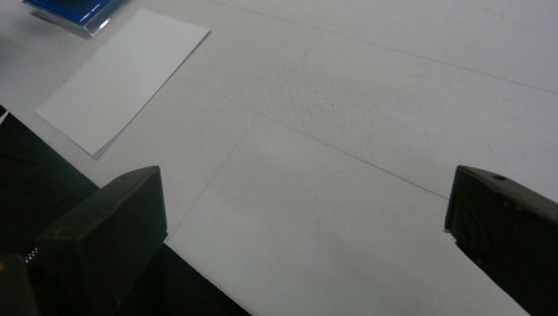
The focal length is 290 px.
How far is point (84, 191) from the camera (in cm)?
21.2
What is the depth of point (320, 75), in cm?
21.4
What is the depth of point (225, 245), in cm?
17.2
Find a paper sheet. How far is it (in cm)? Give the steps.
Pixel: (94, 105)
Endpoints: (66, 135), (169, 19)
Apparent span = √((169 − 66)² + (135 − 19)²) = 155 px
Physical span ≈ 14.7 cm
Depth = focal length × physical span / apparent span = 290 × 14.7 / 155 = 27.5 cm
